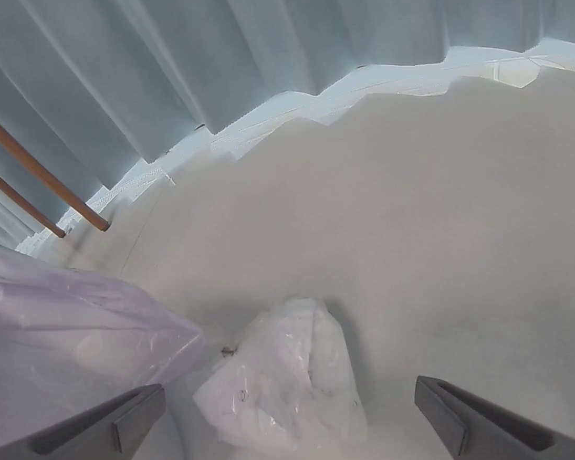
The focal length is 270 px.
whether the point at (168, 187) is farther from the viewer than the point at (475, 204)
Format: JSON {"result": true}
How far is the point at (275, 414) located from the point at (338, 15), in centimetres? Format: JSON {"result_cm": 58.4}
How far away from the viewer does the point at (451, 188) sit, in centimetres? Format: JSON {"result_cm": 26.3}
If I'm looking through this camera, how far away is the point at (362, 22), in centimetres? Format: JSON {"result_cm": 42.8}
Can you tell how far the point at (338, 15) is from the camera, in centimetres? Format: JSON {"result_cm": 42.3}
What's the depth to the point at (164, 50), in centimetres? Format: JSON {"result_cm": 41.3}
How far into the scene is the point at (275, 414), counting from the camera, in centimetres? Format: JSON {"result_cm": 14.4}
